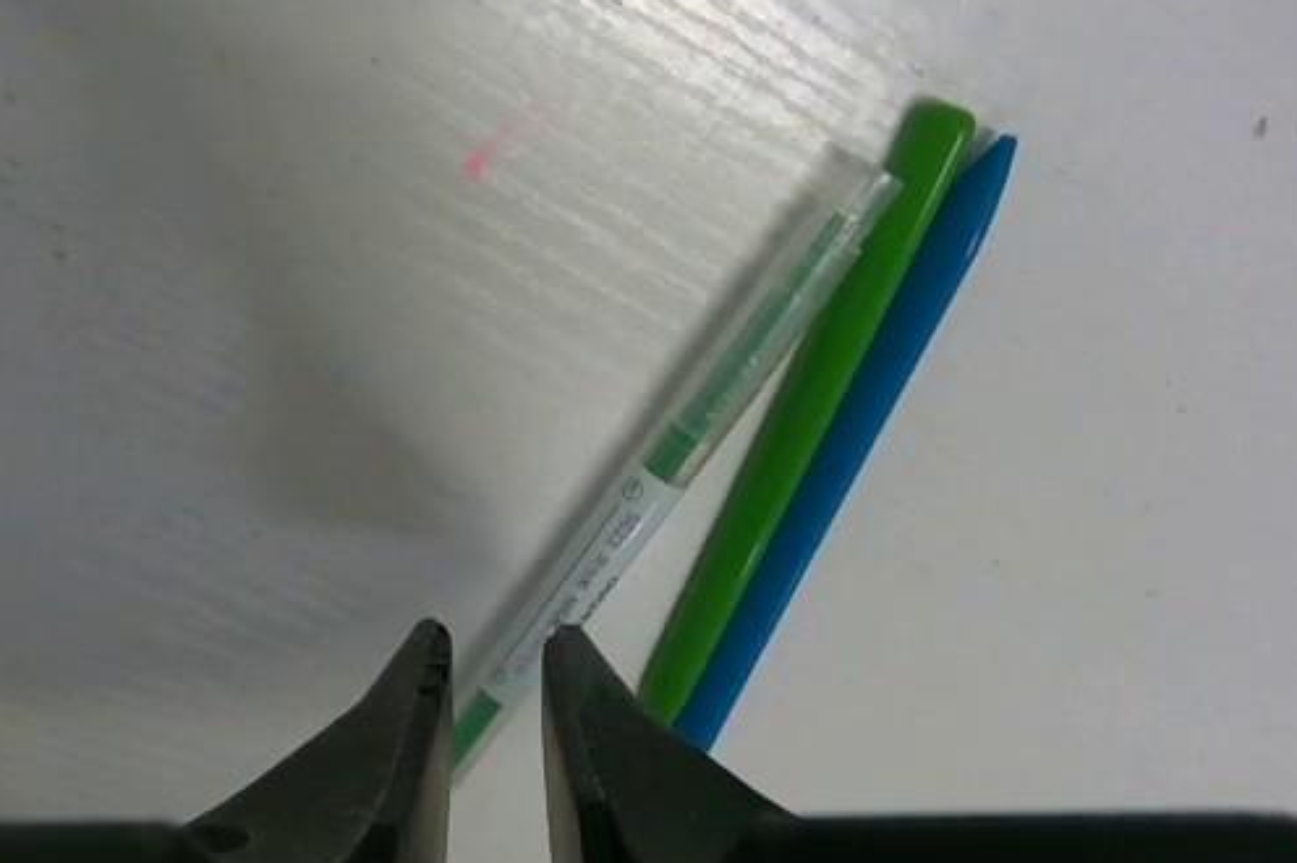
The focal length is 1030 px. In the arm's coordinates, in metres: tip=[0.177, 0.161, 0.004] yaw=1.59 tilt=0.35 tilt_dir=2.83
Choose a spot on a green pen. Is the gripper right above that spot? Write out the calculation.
Green pen: at (929, 150)
Spot straight below the gripper: (480, 564)
Gap right in the picture ≈ 0.062 m
Gap up in the picture ≈ 0.064 m
Picture right, in the arm's axes = (cos(yaw), sin(yaw)) = (cos(1.59), sin(1.59)) = (-0.019, 1.000)
Picture up, in the arm's axes = (-sin(yaw), cos(yaw)) = (-1.000, -0.019)
Move = gap right × picture right + gap up × picture up = 0.062 × (-0.019, 1.000) + 0.064 × (-1.000, -0.019) = (-0.065, 0.061) m
Goal = tip + move = (0.177, 0.161) + (-0.065, 0.061) = (0.112, 0.222) m
Distance to move = √((-0.065)² + 0.061²) = 0.089 m
Lined up (within 0.02 m)? 0.089 ≥ 0.02, so no
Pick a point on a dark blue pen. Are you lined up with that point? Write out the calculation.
Dark blue pen: at (958, 228)
Spot straight below the gripper: (480, 564)
Gap right in the picture ≈ 0.069 m
Gap up in the picture ≈ 0.053 m
Picture right, in the arm's axes = (cos(yaw), sin(yaw)) = (cos(1.59), sin(1.59)) = (-0.019, 1.000)
Picture up, in the arm's axes = (-sin(yaw), cos(yaw)) = (-1.000, -0.019)
Move = gap right × picture right + gap up × picture up = 0.069 × (-0.019, 1.000) + 0.053 × (-1.000, -0.019) = (-0.054, 0.068) m
Goal = tip + move = (0.177, 0.161) + (-0.054, 0.068) = (0.123, 0.229) m
Distance to move = √((-0.054)² + 0.068²) = 0.087 m
Lined up (within 0.02 m)? 0.087 ≥ 0.02, so no
